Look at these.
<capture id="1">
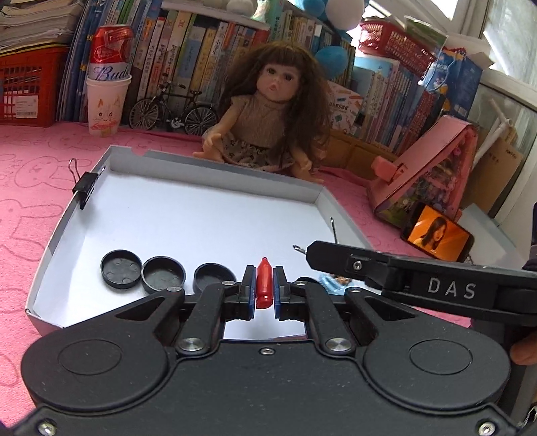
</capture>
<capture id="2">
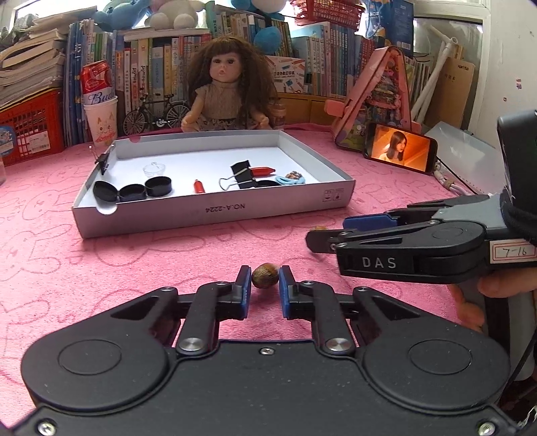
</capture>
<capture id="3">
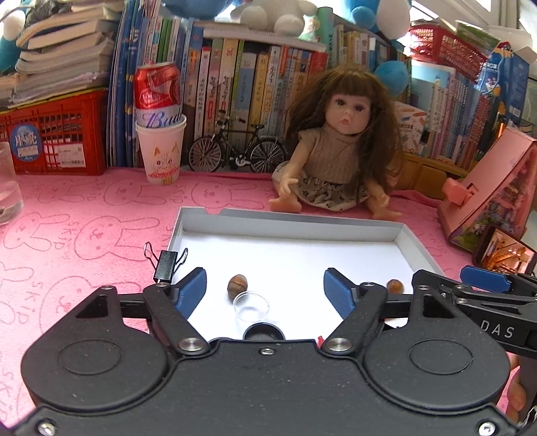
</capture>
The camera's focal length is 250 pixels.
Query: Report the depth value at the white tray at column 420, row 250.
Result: ~28.3cm
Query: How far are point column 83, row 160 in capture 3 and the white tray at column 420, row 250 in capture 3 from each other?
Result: ~54.0cm
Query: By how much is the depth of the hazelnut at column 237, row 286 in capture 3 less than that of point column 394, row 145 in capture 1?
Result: 41.6cm
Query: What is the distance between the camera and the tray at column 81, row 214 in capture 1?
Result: ~17.7cm
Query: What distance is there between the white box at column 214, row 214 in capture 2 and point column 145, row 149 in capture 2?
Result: ~23.9cm
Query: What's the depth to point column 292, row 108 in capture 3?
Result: ~35.6cm
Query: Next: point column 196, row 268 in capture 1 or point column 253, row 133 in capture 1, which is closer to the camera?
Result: point column 196, row 268 in capture 1
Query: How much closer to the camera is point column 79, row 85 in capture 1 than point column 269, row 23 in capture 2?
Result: 21.0cm
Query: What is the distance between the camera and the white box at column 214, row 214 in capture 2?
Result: ~23.2cm
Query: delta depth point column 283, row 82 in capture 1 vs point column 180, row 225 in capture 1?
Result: ~10.8cm
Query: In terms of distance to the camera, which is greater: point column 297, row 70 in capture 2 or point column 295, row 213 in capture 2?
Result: point column 297, row 70 in capture 2
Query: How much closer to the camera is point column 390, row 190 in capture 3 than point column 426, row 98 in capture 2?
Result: 19.5cm
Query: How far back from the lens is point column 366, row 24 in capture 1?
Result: ~48.7cm
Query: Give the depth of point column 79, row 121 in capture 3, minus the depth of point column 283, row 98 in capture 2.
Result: -28.5cm
